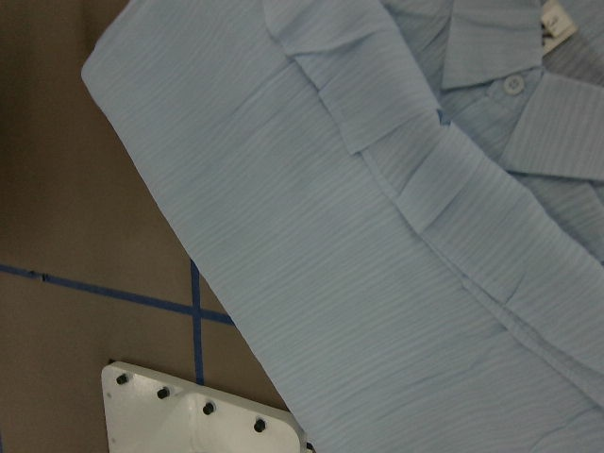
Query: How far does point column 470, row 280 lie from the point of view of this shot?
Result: ~0.316m.
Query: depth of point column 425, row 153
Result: ~0.313m.
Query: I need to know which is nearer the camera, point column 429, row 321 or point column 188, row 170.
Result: Point column 429, row 321.
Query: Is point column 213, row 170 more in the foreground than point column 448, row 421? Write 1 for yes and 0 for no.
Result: 0
